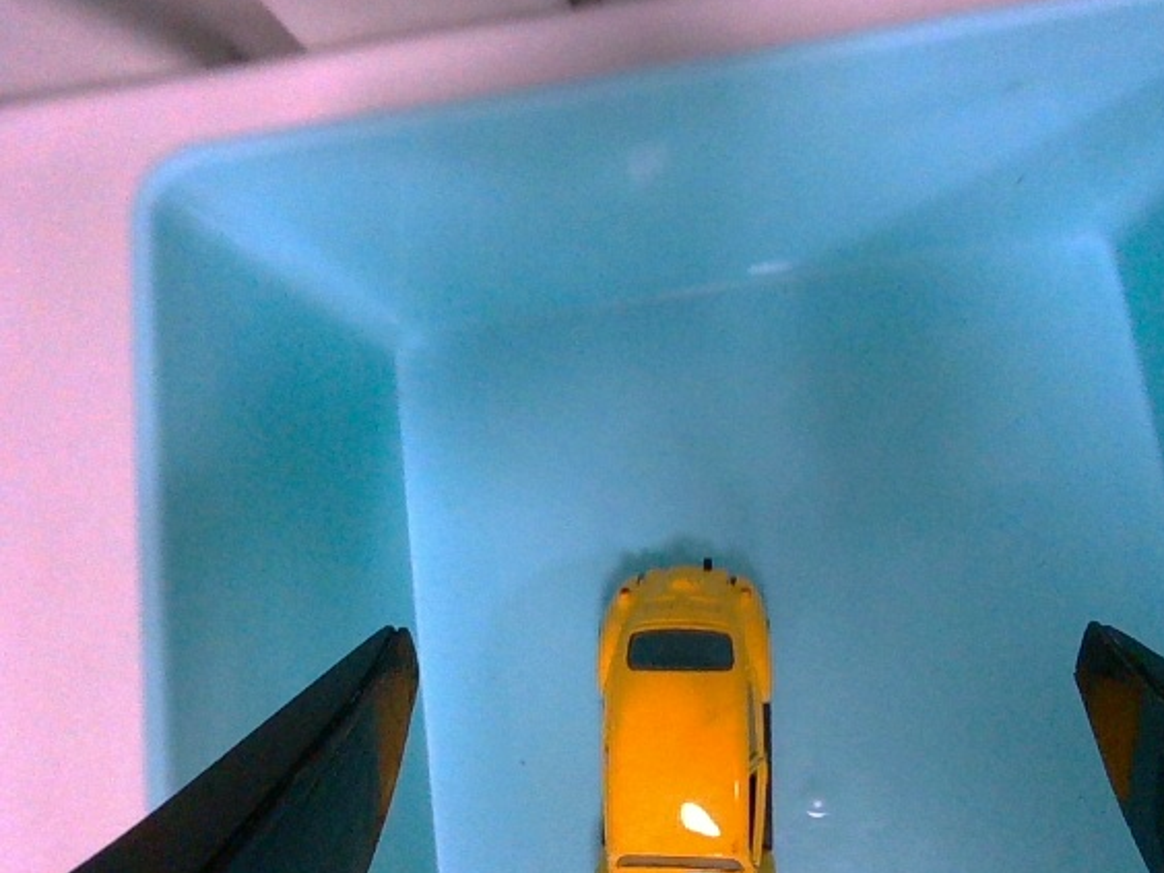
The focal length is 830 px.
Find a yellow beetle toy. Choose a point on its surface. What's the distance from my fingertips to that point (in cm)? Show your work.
Where the fingertips would meet: pixel (732, 633), depth ≈ 10.2 cm
Yellow beetle toy: pixel (686, 760), depth ≈ 19.2 cm
Forward = object depth − fingertip depth = 19.2 − 10.2 = 9.0 cm
Right of the fingertips ≈ -0.3 cm
Down from the fingertips ≈ 4.9 cm
Total distance = √(forward² + right² + down²) = √(9.0² + (-0.3)² + 4.9²) = 10.3 cm
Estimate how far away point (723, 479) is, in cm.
24.3
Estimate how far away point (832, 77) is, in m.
0.154
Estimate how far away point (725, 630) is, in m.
0.207
